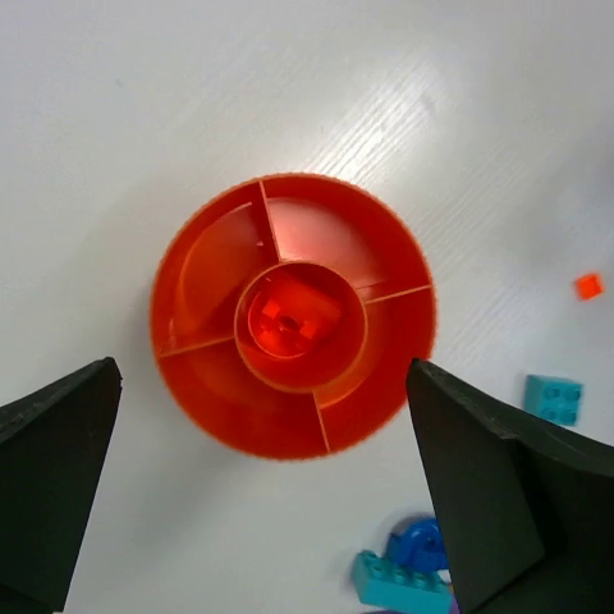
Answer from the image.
[request] Would a leftward swipe starting at the small teal cube near [550, 397], as seen by the camera, head toward the orange round lego near [294, 293]?
[reply] Yes
[request] If this photo were rotated 90 degrees counterclockwise, would the small teal cube near [550, 397] be above or below the orange round lego near [294, 293]?
[reply] Above
